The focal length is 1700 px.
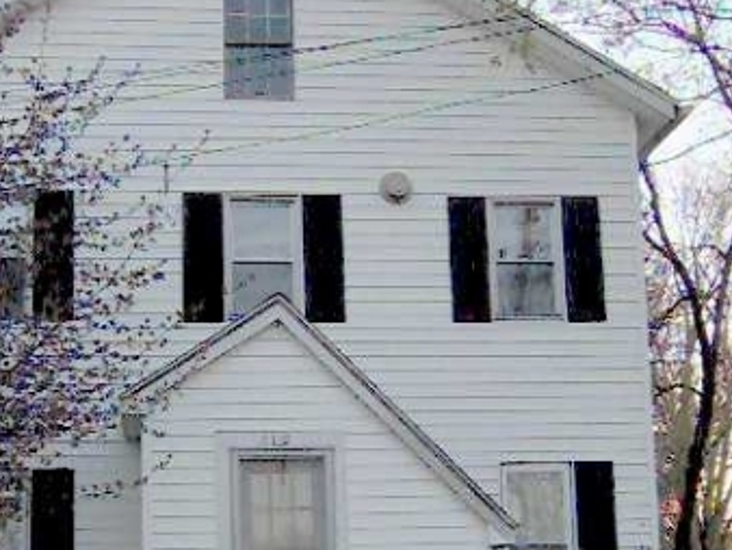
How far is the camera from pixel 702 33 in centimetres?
2144

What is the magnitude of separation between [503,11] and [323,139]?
228cm

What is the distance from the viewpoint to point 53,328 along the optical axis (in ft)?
43.2

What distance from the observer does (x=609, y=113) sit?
18.2 metres

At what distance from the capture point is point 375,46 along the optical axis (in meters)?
18.0

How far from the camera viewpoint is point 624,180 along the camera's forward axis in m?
18.0

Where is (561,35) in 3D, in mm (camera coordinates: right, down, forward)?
(2040, -2490, 17887)

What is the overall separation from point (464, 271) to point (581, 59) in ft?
8.50

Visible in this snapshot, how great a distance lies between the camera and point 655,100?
17952 mm

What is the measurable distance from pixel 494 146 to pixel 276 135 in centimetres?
230

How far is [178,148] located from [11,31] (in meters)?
3.46

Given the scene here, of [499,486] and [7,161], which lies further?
[499,486]

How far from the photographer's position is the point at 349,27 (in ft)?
59.2

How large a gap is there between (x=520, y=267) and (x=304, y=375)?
3853 mm

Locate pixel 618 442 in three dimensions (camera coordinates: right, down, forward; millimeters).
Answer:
(2575, 1714, 17387)

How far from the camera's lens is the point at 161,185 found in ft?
56.7

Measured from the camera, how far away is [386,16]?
18127mm

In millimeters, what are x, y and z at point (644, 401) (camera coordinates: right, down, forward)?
(2863, 1305, 17551)

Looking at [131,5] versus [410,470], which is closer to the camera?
[410,470]

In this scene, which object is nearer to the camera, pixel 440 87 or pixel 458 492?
pixel 458 492

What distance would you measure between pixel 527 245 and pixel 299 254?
7.91 ft
